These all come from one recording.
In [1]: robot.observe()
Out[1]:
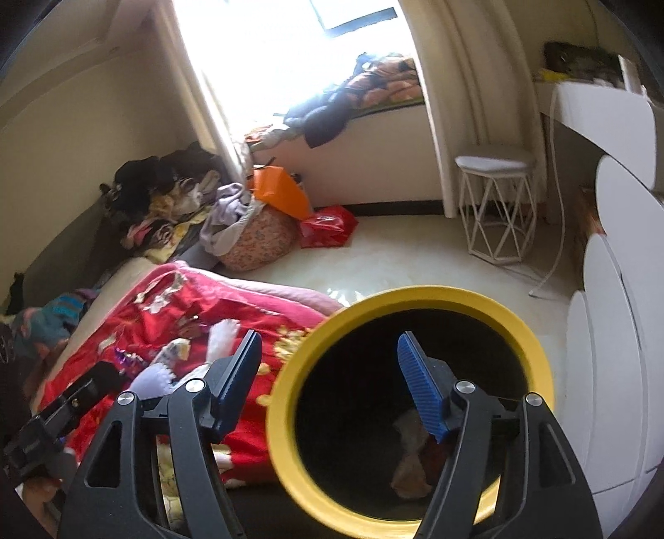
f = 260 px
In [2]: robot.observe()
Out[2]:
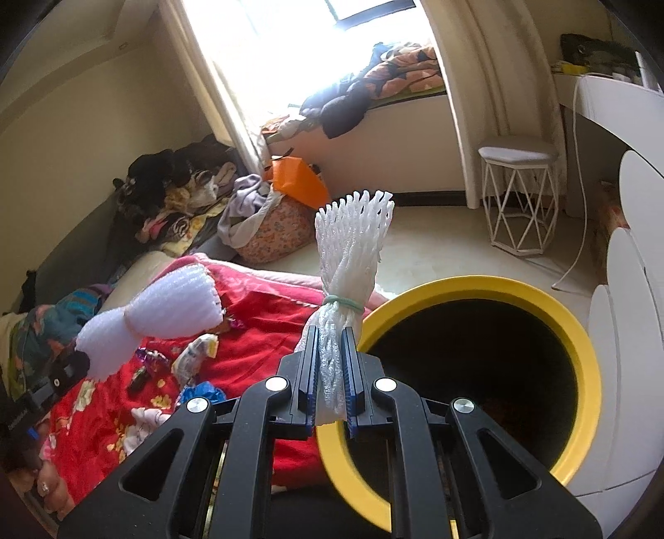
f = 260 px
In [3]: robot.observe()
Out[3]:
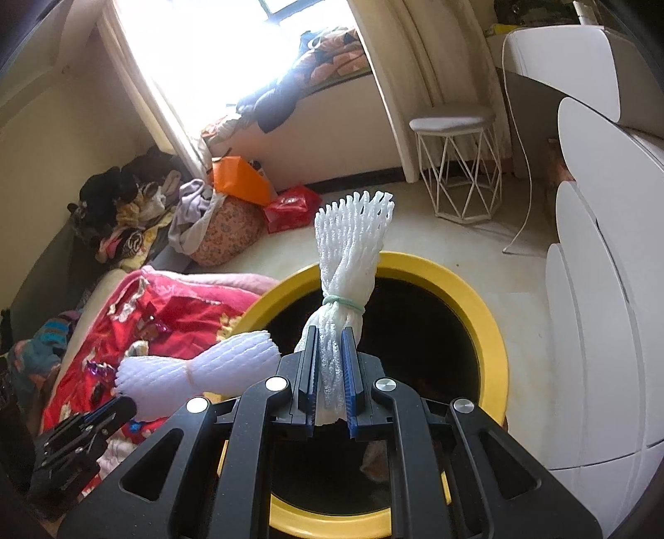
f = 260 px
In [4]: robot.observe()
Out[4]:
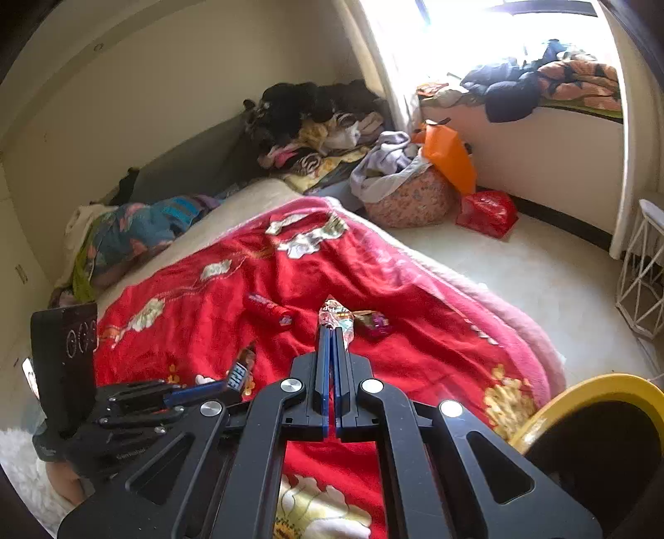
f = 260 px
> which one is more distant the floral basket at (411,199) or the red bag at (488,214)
The floral basket is further.
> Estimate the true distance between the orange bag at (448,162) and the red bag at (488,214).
Close to 0.35 m.
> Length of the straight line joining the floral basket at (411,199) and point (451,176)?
Around 0.28 m.
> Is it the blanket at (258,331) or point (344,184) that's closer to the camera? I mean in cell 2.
The blanket at (258,331).
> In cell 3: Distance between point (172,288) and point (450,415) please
Roughly 0.53 m.
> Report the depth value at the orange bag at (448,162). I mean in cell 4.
Around 1.19 m.
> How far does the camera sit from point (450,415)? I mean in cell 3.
The camera is 0.06 m from point (450,415).
